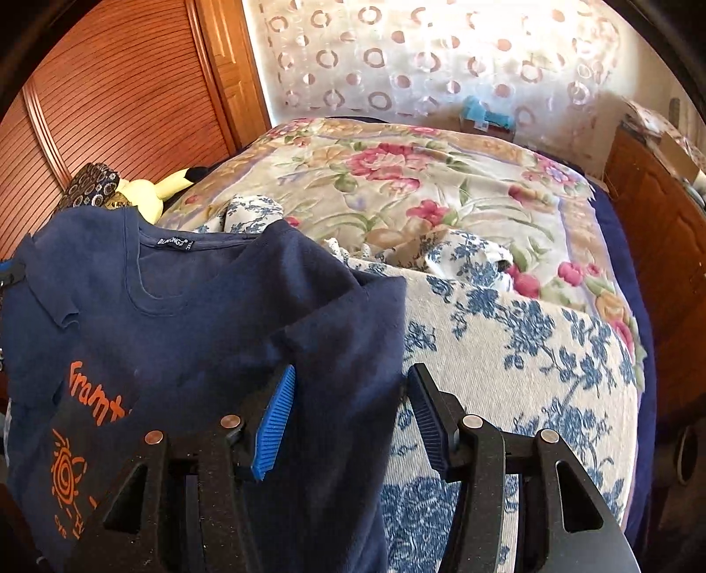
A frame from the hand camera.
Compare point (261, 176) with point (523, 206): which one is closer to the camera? point (523, 206)
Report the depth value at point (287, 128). roughly 38.9 inches
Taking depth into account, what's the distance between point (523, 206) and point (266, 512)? roughly 32.1 inches
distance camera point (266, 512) roughly 3.3 inches
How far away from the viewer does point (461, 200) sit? roughly 25.4 inches
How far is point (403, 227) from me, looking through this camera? roughly 23.2 inches
